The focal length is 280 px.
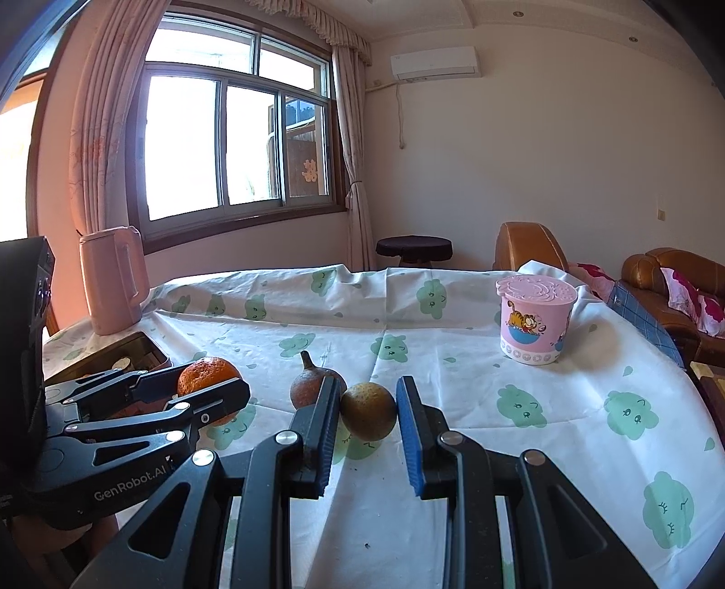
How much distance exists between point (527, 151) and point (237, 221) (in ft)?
7.38

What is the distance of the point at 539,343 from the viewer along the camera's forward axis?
26.3 centimetres

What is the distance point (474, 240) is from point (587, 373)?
2235mm

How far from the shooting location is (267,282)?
0.47 meters

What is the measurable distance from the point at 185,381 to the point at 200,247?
141.6 centimetres

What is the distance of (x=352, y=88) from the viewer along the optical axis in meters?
2.01

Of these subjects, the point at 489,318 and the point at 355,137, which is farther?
the point at 355,137

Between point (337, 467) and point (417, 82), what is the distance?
2.85 m

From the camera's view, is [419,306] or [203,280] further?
[203,280]

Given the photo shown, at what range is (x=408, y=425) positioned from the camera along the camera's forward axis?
0.09m

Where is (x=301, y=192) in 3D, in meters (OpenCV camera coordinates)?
(-0.486, -0.819, 2.103)

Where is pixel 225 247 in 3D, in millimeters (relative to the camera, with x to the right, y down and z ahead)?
(-781, -275, 1443)

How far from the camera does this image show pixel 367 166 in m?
2.51

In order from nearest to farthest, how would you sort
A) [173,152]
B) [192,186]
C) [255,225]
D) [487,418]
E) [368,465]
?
1. [368,465]
2. [487,418]
3. [173,152]
4. [192,186]
5. [255,225]

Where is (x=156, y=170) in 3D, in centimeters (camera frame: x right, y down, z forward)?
(-105.8, -66.2, 104.1)

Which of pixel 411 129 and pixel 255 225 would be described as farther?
pixel 411 129

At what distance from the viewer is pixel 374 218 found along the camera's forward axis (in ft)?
8.61

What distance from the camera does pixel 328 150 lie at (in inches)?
85.95

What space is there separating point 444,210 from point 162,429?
2498mm

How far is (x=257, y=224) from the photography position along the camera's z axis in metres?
1.62

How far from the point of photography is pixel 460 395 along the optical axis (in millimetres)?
243

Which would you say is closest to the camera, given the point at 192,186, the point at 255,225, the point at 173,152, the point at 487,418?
the point at 487,418

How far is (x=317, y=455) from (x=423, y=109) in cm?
272.4
